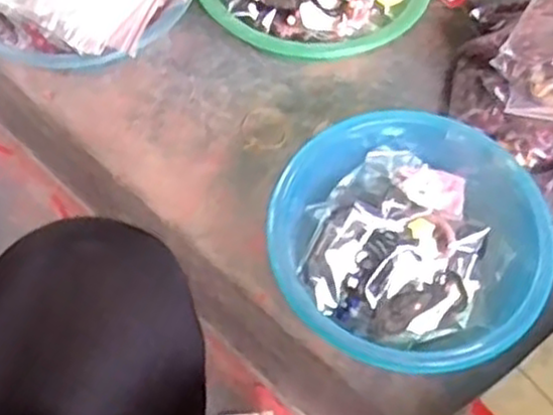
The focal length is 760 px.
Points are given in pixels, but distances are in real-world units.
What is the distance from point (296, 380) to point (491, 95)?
0.328 meters

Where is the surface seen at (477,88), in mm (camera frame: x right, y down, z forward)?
(196, -116, 740)

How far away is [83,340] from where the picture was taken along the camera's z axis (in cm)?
40.8

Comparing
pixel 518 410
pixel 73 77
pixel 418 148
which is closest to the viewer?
pixel 518 410

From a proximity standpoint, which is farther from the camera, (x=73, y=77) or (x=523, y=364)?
(x=73, y=77)

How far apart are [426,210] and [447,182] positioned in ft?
0.122

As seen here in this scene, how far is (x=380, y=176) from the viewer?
0.652 m

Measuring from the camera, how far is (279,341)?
690 mm

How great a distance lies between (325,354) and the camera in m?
0.641

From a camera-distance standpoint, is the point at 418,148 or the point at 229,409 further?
the point at 229,409

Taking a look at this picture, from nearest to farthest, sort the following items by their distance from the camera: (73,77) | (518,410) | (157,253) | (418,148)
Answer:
1. (157,253)
2. (518,410)
3. (418,148)
4. (73,77)

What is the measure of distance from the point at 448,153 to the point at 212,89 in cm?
24.0

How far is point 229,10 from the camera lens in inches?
28.94

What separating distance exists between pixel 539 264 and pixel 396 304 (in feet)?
0.378

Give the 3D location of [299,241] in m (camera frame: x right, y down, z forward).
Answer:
(0.020, 0.029, 0.646)

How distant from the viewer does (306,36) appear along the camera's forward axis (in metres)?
0.720

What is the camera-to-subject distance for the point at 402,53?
0.786 meters

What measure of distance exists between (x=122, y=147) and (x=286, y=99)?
16.7cm

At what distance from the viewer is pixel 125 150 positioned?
2.356ft

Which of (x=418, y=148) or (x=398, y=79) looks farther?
(x=398, y=79)

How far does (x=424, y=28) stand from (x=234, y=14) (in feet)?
0.679

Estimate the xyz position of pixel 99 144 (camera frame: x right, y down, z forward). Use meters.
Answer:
(-0.167, -0.059, 0.718)

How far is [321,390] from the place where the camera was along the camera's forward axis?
67.0 centimetres
